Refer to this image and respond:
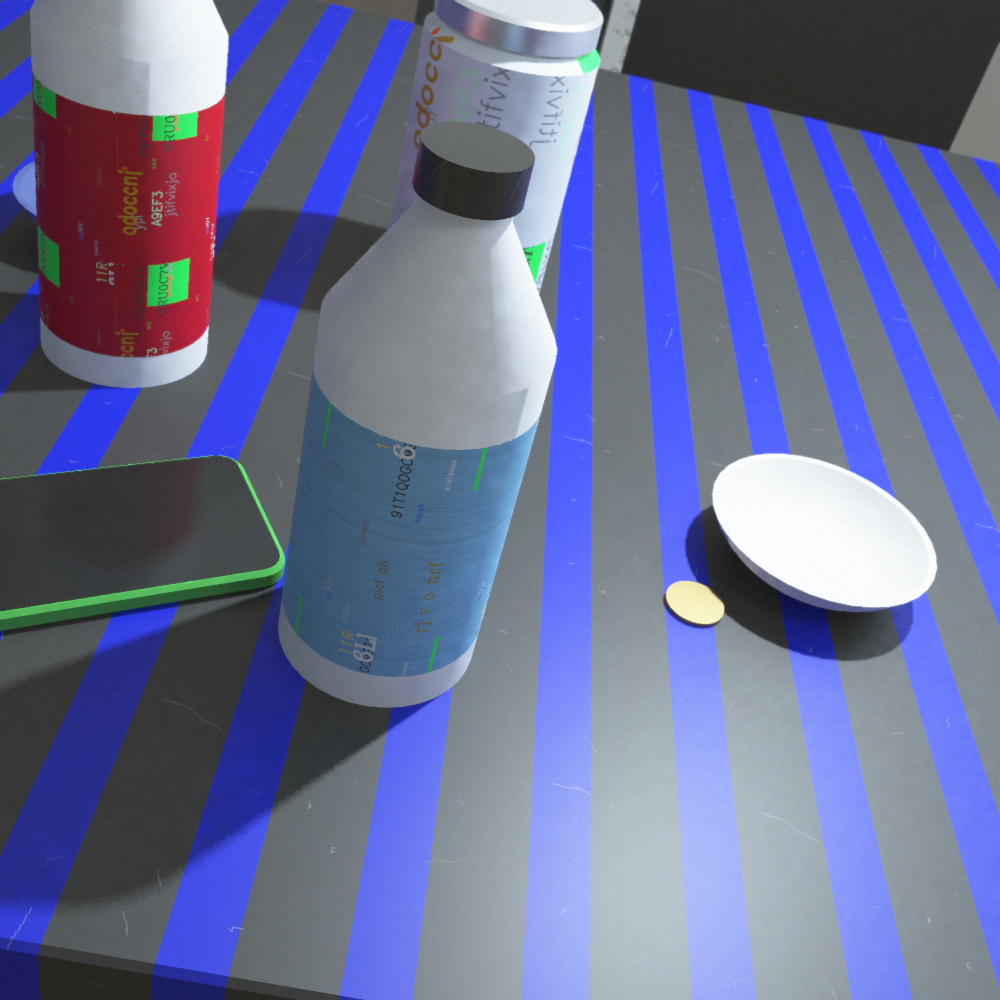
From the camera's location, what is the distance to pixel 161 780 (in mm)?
348

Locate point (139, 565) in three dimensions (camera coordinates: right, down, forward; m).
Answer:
(-0.122, 0.022, 0.402)

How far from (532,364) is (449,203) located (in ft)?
0.16

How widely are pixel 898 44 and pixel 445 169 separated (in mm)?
2694

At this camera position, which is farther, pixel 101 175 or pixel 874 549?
pixel 874 549

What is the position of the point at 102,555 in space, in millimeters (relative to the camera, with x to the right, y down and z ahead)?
(-135, 19, 402)

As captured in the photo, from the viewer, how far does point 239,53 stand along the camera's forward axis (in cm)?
80.5

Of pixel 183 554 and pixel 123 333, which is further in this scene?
pixel 123 333

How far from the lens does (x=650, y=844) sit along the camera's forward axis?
1.205ft

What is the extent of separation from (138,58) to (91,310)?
10.4 cm

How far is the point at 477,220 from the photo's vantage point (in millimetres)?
303

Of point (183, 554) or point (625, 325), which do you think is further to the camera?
point (625, 325)

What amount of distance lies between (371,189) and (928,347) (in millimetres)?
332

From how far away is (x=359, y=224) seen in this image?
0.65 meters

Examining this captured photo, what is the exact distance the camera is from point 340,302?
1.057 ft

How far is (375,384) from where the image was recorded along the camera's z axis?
313mm

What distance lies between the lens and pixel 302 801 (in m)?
0.35
